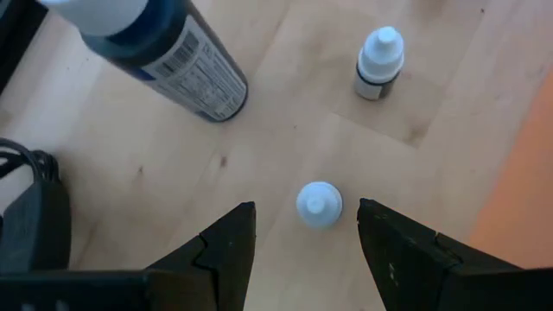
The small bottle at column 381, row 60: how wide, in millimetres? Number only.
18
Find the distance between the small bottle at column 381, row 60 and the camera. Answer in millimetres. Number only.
106
